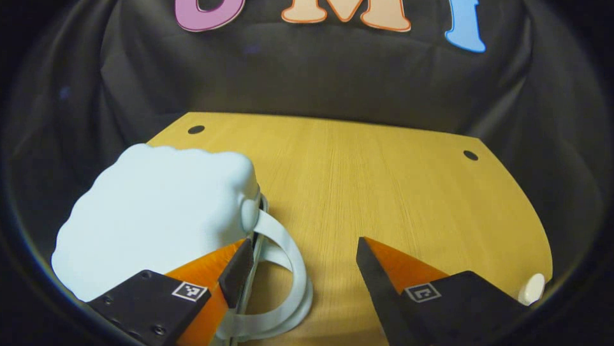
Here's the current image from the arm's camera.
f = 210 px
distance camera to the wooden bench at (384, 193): 37 cm.
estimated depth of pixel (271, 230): 20 cm.
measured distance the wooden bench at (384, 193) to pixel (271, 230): 25 cm.
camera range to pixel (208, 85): 55 cm.
